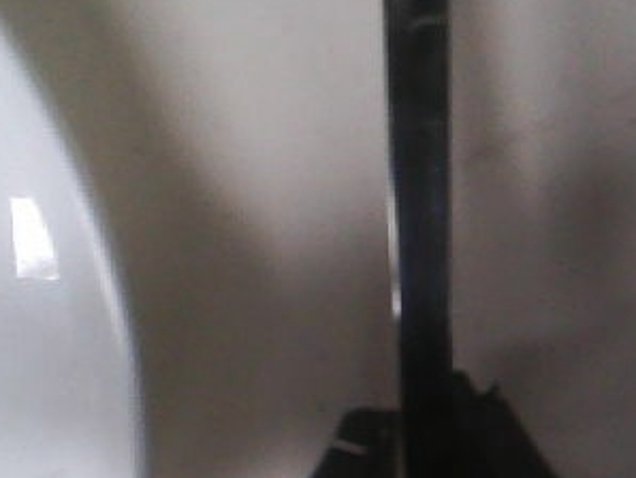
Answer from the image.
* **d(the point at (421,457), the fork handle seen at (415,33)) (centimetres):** 4.9
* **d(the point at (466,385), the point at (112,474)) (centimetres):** 4.7
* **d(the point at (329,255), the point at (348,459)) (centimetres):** 3.6
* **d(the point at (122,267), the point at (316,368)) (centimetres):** 2.8
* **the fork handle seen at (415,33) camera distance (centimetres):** 12.0
